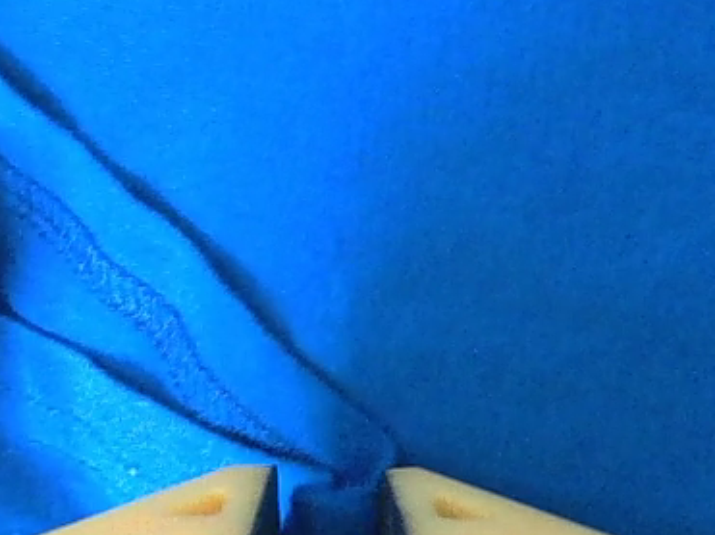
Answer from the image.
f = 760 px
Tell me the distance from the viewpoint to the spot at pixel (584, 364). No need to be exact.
0.08 meters
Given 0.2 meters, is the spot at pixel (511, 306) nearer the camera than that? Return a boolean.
True
